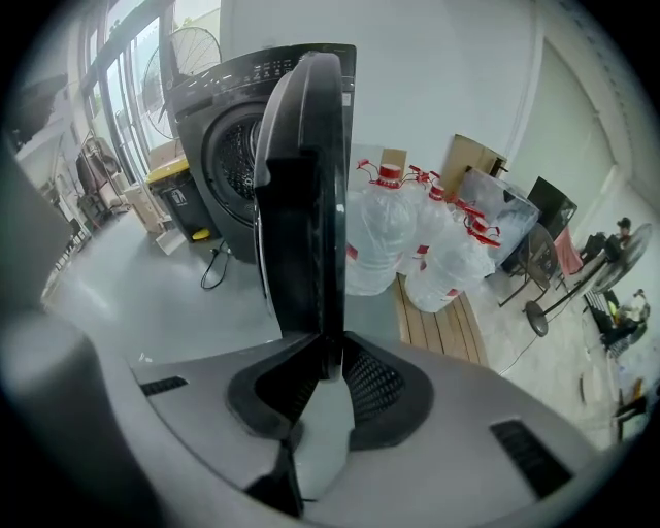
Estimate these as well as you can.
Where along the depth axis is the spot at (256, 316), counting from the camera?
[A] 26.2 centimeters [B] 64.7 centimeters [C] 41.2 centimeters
B

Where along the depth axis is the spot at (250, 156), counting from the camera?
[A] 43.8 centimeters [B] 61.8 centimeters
A

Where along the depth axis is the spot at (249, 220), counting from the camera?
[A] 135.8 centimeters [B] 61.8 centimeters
B

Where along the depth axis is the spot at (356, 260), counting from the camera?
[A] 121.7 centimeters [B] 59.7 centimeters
B

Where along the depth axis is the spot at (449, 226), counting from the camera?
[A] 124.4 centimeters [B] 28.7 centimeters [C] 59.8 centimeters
C

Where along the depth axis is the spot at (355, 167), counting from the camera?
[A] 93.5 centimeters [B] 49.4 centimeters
A

